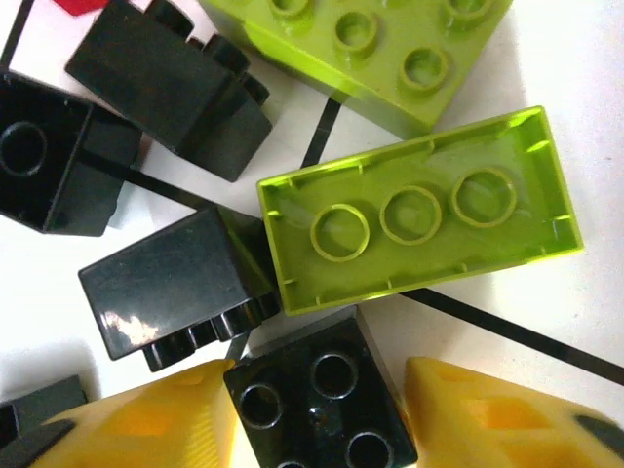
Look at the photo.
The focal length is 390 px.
Query: Under 0.2 metres from the camera, the spot at (516, 357)?
Result: yes
Query: Estimate the distance from the camera to the black brick at (327, 410). Answer in a sentence.
Result: The image puts the black brick at (327, 410) at a depth of 0.075 metres.
Query: Does the spot at (142, 156) sit beyond the 0.05 metres mark from the camera?
Result: yes
Query: Report the depth value at the spot at (311, 380). Answer in a sentence.
Result: Seen from the camera, the spot at (311, 380) lies at a depth of 0.074 metres.
Query: Compare the spot at (183, 106) with the spot at (295, 120): which one is closer to the camera? Answer in a sentence.
Result: Looking at the spot at (183, 106) and the spot at (295, 120), the camera sits closer to the spot at (183, 106).
Query: For this image, determine the depth of the spot at (393, 186). Answer in a sentence.
Result: The spot at (393, 186) has a depth from the camera of 0.087 metres.
Query: How much is the distance from the spot at (393, 186) to the spot at (295, 120)? Answer in a sentence.
Result: The distance separating the spot at (393, 186) and the spot at (295, 120) is roughly 0.033 metres.
Query: From where this photo was taken, how far away is the spot at (234, 246)? Answer in a sentence.
Result: The spot at (234, 246) has a depth from the camera of 0.071 metres.
